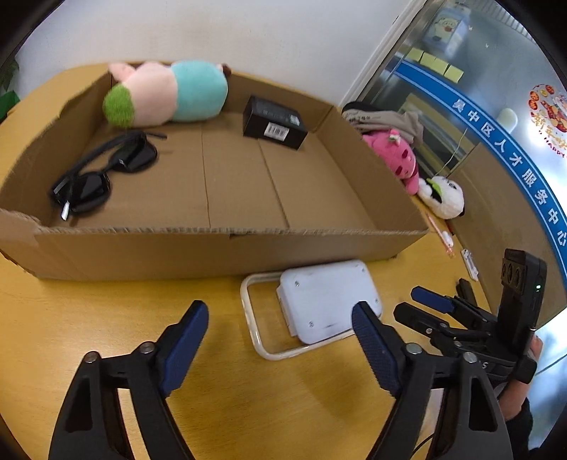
Prompt: The point at (231, 164) vs the point at (418, 127), which is nearer the lens?
Response: the point at (231, 164)

Prompt: Which of these two is further from the camera: the point at (124, 101), the point at (378, 114)?
Response: the point at (378, 114)

Prompt: Give the depth of the point at (252, 290) relative to the camera. Give it in mm. A rough figure will do. Write numbers in words.
Response: one hundred eighty-four millimetres

Prompt: From the camera, how far is the point at (229, 143)? Give it in mm. A rough figure will do. Write numbers in words.
Response: two hundred eighty-nine millimetres

